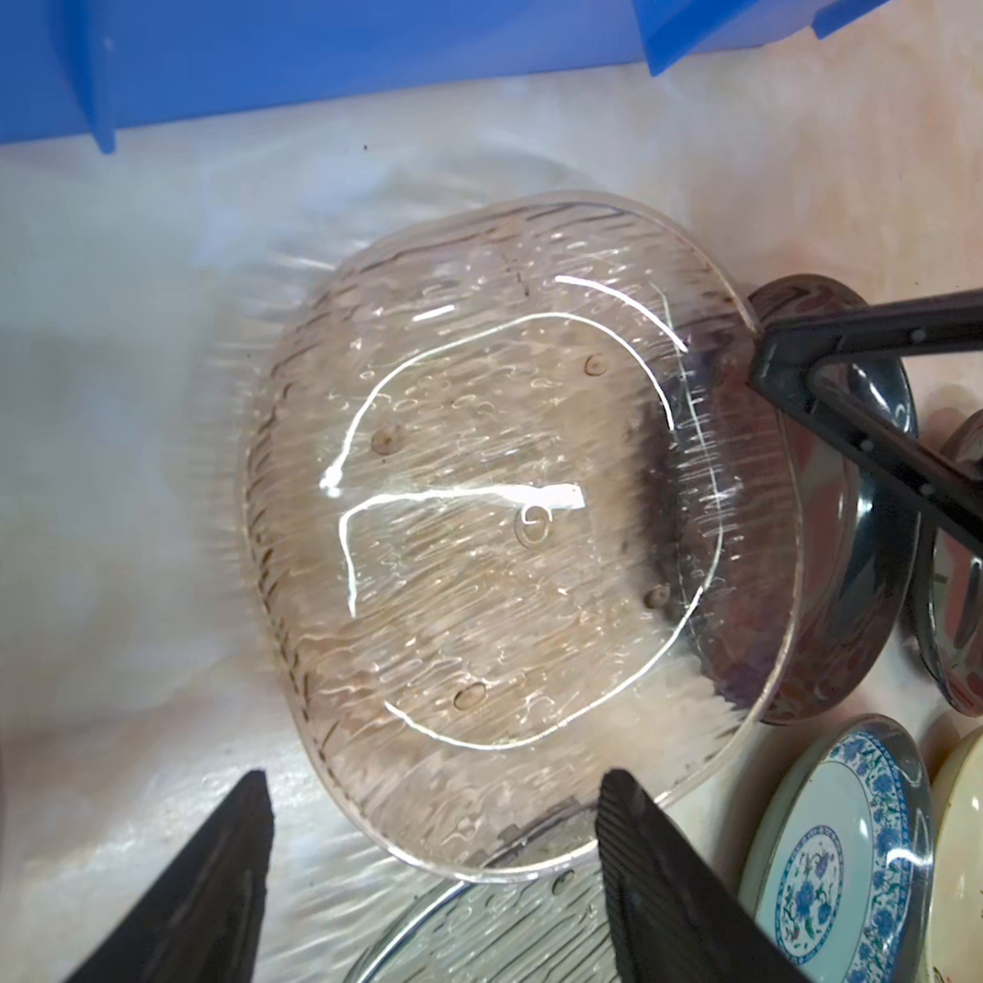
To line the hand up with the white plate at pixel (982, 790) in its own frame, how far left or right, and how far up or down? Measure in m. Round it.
0.33 metres right / 0.21 metres down
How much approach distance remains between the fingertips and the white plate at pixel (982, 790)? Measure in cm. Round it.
15 centimetres
